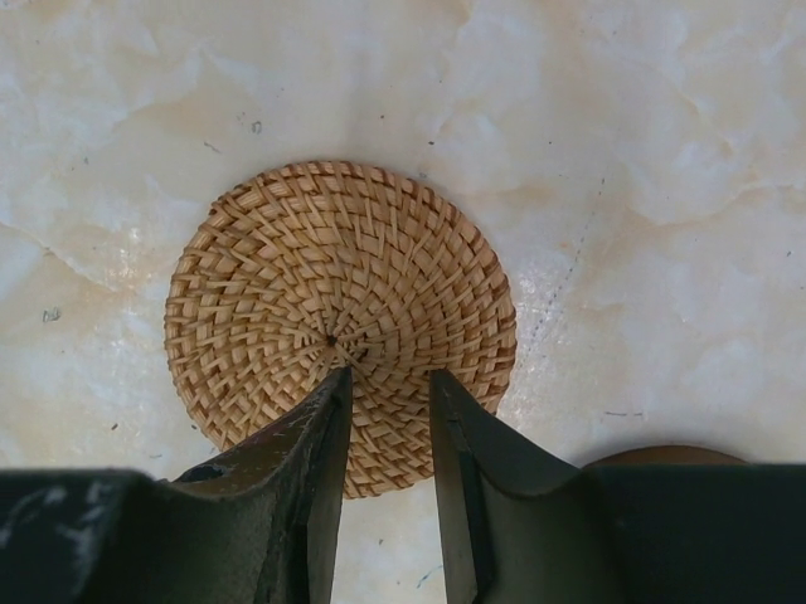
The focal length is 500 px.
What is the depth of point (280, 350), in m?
0.150
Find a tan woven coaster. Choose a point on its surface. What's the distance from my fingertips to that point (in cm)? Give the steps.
Where the fingertips would meet: at (390, 373), depth: about 14.9 cm
Tan woven coaster: at (340, 290), depth: about 14.5 cm
Ahead = object depth - fingertip depth = 14.5 - 14.9 = -0.4 cm
Right of the fingertips: about -1.4 cm
Down from the fingertips: about -2.5 cm
Total distance = sqrt(ahead^2 + right^2 + down^2) = sqrt((-0.4)^2 + (-1.4)^2 + (-2.5)^2) = 2.9 cm
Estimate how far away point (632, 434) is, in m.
0.161
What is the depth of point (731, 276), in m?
0.149
